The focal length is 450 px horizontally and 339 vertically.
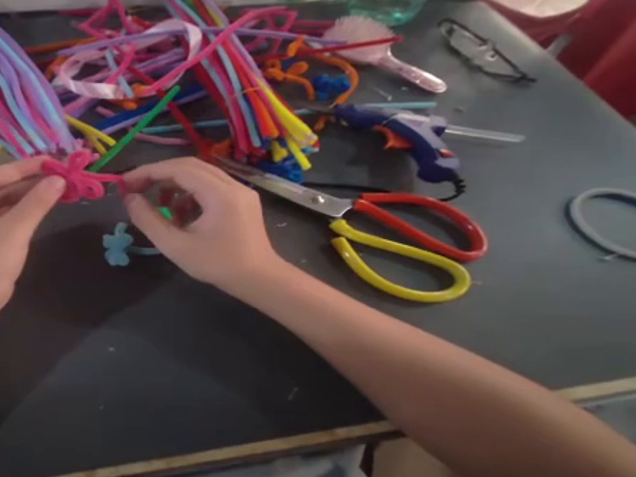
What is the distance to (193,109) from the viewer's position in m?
0.421

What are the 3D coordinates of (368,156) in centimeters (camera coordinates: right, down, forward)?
(4.1, -9.9, 45.0)

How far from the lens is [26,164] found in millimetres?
224

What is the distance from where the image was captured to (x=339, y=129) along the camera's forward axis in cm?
45.4

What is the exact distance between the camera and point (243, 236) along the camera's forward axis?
0.271m

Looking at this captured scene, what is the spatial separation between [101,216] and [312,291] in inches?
6.59

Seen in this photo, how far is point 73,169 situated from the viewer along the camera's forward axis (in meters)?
0.237

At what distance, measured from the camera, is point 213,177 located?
0.268 m

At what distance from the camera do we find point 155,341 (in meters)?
0.279

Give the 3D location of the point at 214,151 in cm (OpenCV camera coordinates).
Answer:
(-8.6, -10.1, 38.4)

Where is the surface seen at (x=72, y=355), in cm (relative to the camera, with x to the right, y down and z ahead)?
(-14.9, 10.1, 25.3)

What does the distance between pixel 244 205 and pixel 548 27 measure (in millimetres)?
1341

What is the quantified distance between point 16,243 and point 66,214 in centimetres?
9.8

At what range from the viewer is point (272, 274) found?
281mm

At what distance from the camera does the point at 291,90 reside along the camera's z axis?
0.493 metres

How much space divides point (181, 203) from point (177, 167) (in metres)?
0.050
